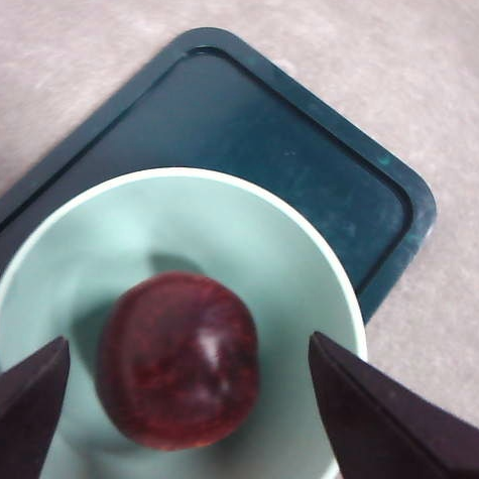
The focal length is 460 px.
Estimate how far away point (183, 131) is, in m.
0.233
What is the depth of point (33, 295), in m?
0.162
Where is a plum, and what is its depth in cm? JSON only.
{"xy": [178, 360], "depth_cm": 15.1}
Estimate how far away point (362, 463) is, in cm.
9.3
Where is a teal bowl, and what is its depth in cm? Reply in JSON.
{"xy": [78, 248], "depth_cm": 17.5}
